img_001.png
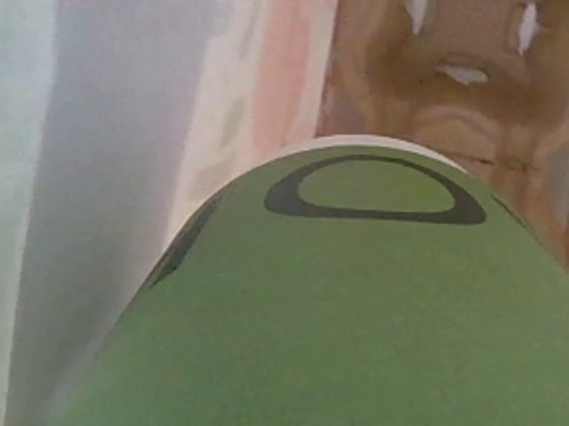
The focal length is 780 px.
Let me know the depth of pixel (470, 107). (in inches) 12.5 inches
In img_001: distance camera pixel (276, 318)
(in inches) 3.2 inches
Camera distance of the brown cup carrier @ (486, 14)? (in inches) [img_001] 12.8 inches
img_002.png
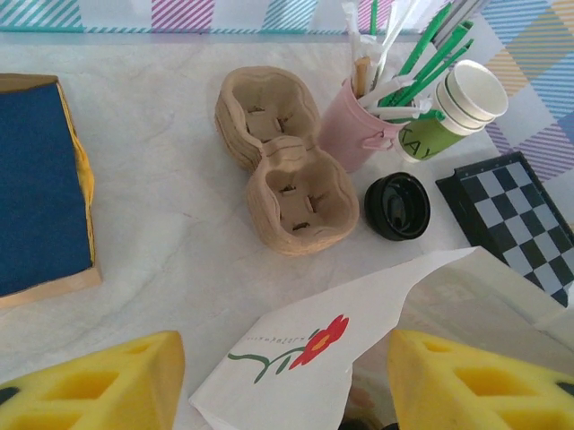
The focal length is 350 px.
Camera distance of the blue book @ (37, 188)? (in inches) 12.6 inches
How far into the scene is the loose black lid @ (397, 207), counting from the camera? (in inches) 18.7 inches
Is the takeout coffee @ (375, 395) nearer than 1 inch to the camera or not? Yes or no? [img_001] No
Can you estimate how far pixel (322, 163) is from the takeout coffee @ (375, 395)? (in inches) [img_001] 2.4 inches
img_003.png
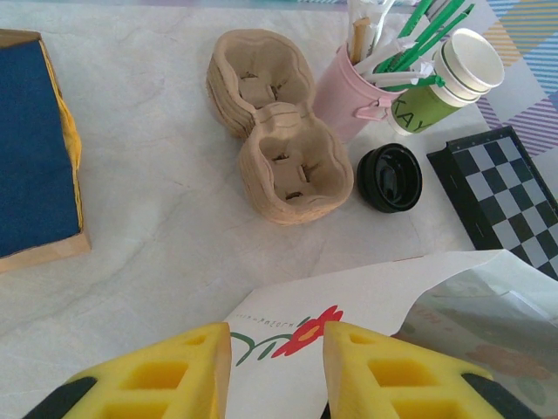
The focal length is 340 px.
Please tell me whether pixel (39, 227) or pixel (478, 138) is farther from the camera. Pixel (478, 138)
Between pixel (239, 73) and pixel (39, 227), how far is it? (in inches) 10.2 inches
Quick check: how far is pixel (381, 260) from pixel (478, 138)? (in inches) 11.1 inches
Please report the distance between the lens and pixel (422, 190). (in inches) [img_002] 18.9 inches
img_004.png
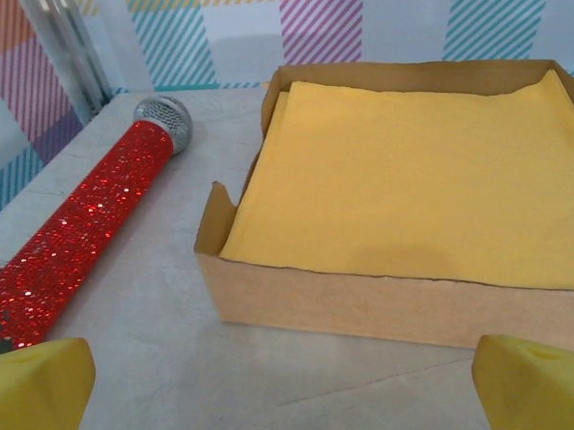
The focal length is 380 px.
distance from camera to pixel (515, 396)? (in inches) 3.1 inches
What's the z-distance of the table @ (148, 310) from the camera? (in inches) 8.6 inches
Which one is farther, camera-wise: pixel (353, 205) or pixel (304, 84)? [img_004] Pixel (304, 84)
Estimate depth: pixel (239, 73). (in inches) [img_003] 15.7 inches
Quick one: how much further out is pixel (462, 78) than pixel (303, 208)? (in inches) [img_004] 2.7 inches
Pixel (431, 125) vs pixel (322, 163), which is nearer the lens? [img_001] Pixel (322, 163)
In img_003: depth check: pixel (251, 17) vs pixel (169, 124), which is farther Pixel (251, 17)
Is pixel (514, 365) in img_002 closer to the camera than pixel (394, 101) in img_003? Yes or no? Yes
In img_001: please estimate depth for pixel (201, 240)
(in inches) 4.1 inches
